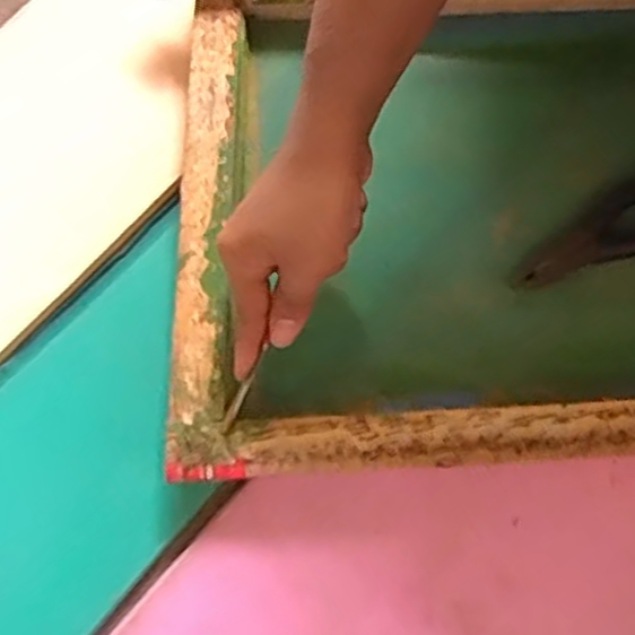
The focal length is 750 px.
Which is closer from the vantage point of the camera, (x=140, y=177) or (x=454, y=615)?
(x=454, y=615)

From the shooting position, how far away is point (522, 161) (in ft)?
1.754

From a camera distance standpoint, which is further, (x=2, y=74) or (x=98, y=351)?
(x=2, y=74)

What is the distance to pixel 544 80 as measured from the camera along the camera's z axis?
1.767 feet

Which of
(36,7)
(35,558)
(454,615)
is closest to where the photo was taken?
(454,615)

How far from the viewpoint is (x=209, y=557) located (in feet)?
1.705

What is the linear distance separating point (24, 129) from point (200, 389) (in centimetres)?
33.6

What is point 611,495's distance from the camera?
0.488 meters

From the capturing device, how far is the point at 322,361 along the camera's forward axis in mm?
522

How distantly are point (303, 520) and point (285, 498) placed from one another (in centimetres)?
1.8

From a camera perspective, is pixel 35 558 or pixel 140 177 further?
pixel 140 177

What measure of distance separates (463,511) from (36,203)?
1.609 ft

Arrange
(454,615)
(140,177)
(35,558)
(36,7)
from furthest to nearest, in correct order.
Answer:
(140,177) > (36,7) > (35,558) > (454,615)

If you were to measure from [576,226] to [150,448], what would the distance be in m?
0.330

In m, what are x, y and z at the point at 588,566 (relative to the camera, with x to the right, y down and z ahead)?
(0.172, 0.156, 0.481)

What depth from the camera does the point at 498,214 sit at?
0.531 metres

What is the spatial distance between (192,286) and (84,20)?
11.48 inches

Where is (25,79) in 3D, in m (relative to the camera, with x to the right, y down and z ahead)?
(-0.241, -0.203, 0.660)

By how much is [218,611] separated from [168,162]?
46.2 centimetres

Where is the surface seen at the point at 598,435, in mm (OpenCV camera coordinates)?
(177, 74, 467)

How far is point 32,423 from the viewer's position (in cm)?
55.2

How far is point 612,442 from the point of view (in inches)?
18.28

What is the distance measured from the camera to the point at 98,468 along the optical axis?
549mm
